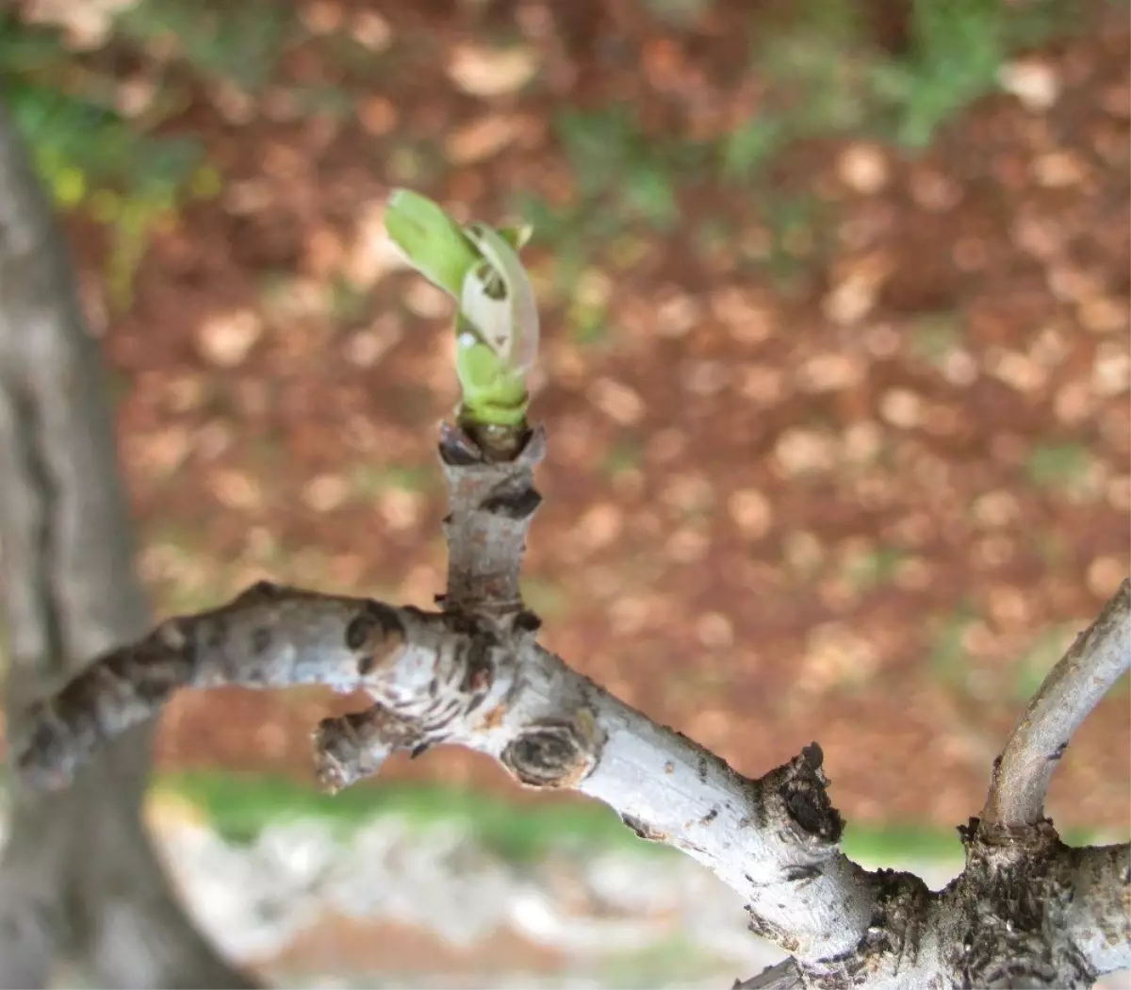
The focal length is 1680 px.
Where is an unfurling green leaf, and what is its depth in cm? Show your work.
Location: (430, 239)
Endpoints: (391, 194), (463, 287)
Size in pixels = √((463 − 391)² + (287 − 194)²) = 118 px
Real size ≈ 1.6 cm
Distance = focal length × real size / size in pixels = 1680 × 1.6 / 118 = 22.8 cm
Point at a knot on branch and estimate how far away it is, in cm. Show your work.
Location: (358, 746)
Endpoints: (315, 767), (408, 722)
Size in pixels = √((408 − 315)² + (767 − 722)²) = 103 px
Real size ≈ 1.4 cm
Distance = focal length × real size / size in pixels = 1680 × 1.4 / 103 = 22.8 cm
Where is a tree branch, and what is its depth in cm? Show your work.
Location: (491, 720)
Endpoints: (97, 660), (871, 883)
Size in pixels = √((871 − 97)² + (883 − 660)²) = 805 px
Real size ≈ 11.0 cm
Distance = focal length × real size / size in pixels = 1680 × 11.0 / 805 = 23.0 cm
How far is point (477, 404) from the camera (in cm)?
23.0
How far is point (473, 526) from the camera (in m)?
0.234
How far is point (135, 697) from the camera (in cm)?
18.9
